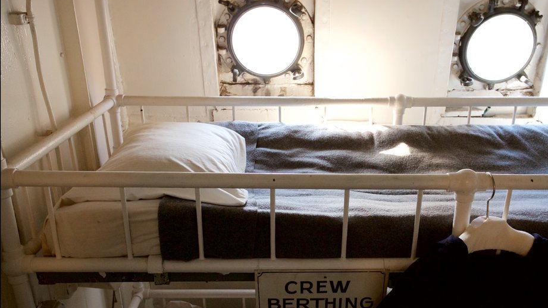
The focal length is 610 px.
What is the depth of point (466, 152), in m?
1.997
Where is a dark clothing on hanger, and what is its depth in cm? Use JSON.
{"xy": [483, 290], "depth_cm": 134.7}
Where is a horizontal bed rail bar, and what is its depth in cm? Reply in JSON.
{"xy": [247, 264], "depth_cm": 142.4}
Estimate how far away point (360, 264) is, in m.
1.428
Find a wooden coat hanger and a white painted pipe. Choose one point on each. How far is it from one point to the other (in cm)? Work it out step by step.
Wooden coat hanger: at (495, 233), depth ≈ 135.5 cm
White painted pipe: at (287, 182), depth ≈ 131.5 cm
Difference in the image plane ≈ 47.4 cm
Depth difference = 135.5 - 131.5 = 4.0 cm
Straight-line distance = √(difference in the image plane² + depth difference²) = √(47.4² + 4.0²) = 47.6 cm
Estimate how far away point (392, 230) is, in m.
1.431
